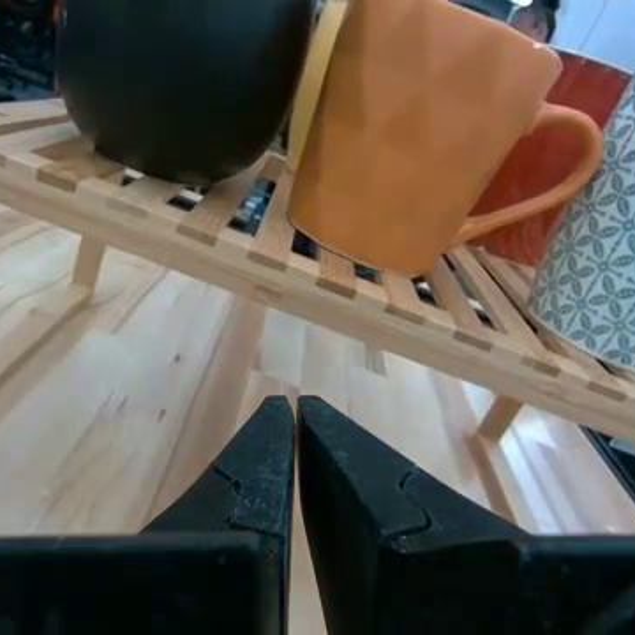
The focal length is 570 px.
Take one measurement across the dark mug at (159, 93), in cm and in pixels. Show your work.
Real span ~ 9.8 cm
Edges: (60, 93), (293, 93)
Span in pixels = 293 - 60 = 233 px
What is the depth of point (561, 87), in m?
0.324
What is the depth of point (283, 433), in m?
0.086
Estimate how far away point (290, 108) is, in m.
0.255
